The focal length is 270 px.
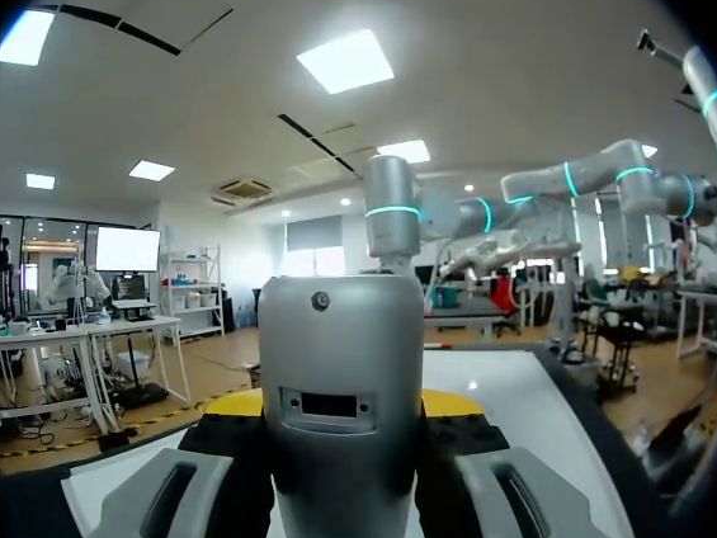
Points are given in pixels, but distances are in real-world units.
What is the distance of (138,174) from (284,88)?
2553 mm

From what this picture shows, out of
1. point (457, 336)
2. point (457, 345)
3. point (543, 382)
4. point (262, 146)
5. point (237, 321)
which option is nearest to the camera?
point (543, 382)

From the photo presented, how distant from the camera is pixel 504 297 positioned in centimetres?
358.5

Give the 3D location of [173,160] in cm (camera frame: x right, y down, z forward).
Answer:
(-238.8, -143.8, 267.8)

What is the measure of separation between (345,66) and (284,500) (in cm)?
224.4

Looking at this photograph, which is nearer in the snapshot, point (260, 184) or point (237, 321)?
point (260, 184)

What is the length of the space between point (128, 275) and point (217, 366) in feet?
5.274

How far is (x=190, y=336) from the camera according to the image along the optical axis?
4024mm

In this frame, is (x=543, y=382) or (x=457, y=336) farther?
(x=457, y=336)

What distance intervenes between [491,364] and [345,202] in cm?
468.4

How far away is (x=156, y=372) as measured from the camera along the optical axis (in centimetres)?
221.6

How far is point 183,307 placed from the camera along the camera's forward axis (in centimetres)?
389.2

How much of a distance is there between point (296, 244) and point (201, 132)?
361.1cm

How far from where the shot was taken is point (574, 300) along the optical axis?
1732 millimetres

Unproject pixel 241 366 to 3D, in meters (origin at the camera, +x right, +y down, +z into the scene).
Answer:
(-1.392, 1.162, 2.855)

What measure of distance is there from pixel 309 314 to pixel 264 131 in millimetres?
3066

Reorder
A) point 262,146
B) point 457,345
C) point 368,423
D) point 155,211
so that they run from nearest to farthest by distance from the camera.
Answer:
point 368,423 → point 457,345 → point 262,146 → point 155,211

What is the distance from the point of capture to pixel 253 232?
565.1 cm

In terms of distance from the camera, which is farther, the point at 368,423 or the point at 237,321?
the point at 237,321

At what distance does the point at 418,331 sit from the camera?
0.262 feet

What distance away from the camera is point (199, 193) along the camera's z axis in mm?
3984

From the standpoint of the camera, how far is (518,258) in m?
1.536

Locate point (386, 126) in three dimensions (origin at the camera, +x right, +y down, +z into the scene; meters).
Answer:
(0.320, -1.583, 2.674)
